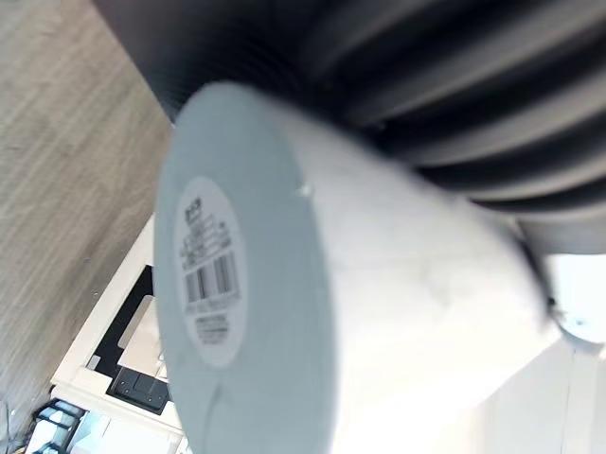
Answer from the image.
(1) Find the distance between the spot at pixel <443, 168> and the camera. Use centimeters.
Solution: 6.0 cm or so.
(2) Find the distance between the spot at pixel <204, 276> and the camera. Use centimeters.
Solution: 7.4 cm or so.
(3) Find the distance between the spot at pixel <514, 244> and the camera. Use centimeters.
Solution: 6.7 cm or so.
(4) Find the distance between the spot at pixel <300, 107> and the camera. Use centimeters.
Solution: 5.7 cm or so.
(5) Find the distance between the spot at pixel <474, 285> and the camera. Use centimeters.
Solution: 6.1 cm or so.
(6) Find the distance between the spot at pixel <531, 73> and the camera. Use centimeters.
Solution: 4.9 cm or so.
